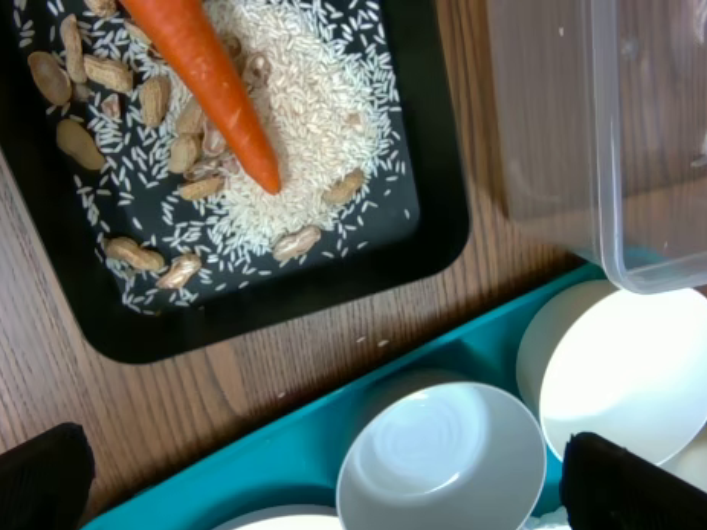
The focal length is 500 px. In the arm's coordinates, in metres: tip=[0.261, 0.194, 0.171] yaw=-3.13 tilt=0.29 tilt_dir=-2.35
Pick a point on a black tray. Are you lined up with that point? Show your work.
Black tray: pixel (138, 338)
Where the gripper would land: (258, 256)
Gap right in the picture ≈ -0.060 m
Gap up in the picture ≈ -0.036 m
Picture right, in the arm's axes = (cos(yaw), sin(yaw)) = (cos(-3.13), sin(-3.13)) = (-1.000, -0.012)
Picture up, in the arm's axes = (-sin(yaw), cos(yaw)) = (0.012, -1.000)
Move = gap right × picture right + gap up × picture up = -0.060 × (-1.000, -0.012) + (-0.036) × (0.012, -1.000) = (0.060, 0.037) m
Goal = tip + move = (0.261, 0.194) + (0.060, 0.037) = (0.321, 0.231) m
Distance to move = √(0.060² + 0.037²) = 0.070 m
Lined up (within 0.02 m)? 0.070 ≥ 0.02, so no
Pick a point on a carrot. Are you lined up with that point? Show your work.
Carrot: pixel (196, 46)
Where the gripper would land: (258, 256)
Gap right in the picture ≈ -0.025 m
Gap up in the picture ≈ 0.095 m
Picture right, in the arm's axes = (cos(yaw), sin(yaw)) = (cos(-3.13), sin(-3.13)) = (-1.000, -0.012)
Picture up, in the arm's axes = (-sin(yaw), cos(yaw)) = (0.012, -1.000)
Move = gap right × picture right + gap up × picture up = -0.025 × (-1.000, -0.012) + 0.095 × (0.012, -1.000) = (0.026, -0.095) m
Goal = tip + move = (0.261, 0.194) + (0.026, -0.095) = (0.287, 0.099) m
Distance to move = √(0.026² + (-0.095)²) = 0.098 m
Lined up (within 0.02 m)? 0.098 ≥ 0.02, so no
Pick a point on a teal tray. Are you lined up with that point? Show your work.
Teal tray: pixel (277, 468)
Where the gripper would land: (258, 256)
Gap right in the picture ≈ 0.008 m
Gap up in the picture ≈ -0.131 m
Picture right, in the arm's axes = (cos(yaw), sin(yaw)) = (cos(-3.13), sin(-3.13)) = (-1.000, -0.012)
Picture up, in the arm's axes = (-sin(yaw), cos(yaw)) = (0.012, -1.000)
Move = gap right × picture right + gap up × picture up = 0.008 × (-1.000, -0.012) + (-0.131) × (0.012, -1.000) = (-0.010, 0.131) m
Goal = tip + move = (0.261, 0.194) + (-0.010, 0.131) = (0.251, 0.325) m
Distance to move = √((-0.010)² + 0.131²) = 0.131 m
Lined up (within 0.02 m)? 0.131 ≥ 0.02, so no
